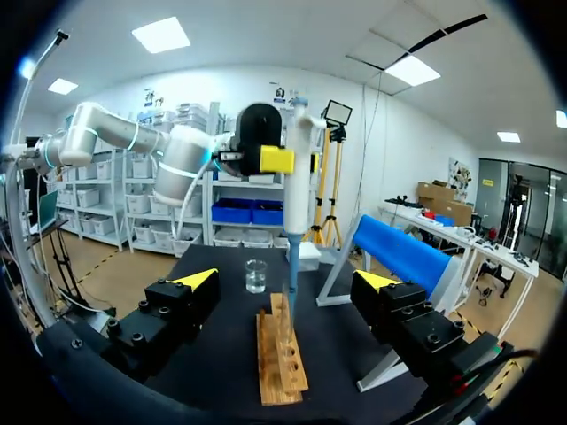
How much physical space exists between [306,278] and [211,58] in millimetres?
2781

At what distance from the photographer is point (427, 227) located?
4.996 ft

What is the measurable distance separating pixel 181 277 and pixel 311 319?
0.42 m

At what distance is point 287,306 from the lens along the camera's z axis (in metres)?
0.24

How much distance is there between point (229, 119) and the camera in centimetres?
213.6

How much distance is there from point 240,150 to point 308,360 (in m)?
0.41

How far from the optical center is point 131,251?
1.80 metres

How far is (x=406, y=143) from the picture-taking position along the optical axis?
8.630 feet

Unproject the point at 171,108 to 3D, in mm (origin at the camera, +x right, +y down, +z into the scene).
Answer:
(-1637, -1392, 1995)

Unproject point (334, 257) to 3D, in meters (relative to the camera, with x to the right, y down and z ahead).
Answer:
(0.184, 0.197, 0.699)

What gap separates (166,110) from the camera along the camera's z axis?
1982 mm

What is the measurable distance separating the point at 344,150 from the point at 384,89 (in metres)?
1.38

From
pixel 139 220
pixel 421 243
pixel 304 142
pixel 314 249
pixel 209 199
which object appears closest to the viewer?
pixel 304 142

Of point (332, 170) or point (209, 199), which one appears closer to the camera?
point (209, 199)

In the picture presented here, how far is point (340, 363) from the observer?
269 millimetres

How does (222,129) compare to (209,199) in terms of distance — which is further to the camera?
(222,129)

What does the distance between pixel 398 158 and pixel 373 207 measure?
0.95 metres

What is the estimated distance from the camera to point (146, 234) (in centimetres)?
183.6

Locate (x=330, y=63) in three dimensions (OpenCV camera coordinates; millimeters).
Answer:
(580, -1922, 1907)

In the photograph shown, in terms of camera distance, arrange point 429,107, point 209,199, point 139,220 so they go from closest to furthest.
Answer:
point 209,199, point 139,220, point 429,107

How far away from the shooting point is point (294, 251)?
0.21 metres

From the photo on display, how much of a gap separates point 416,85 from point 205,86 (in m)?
3.04

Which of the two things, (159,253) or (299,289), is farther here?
(159,253)
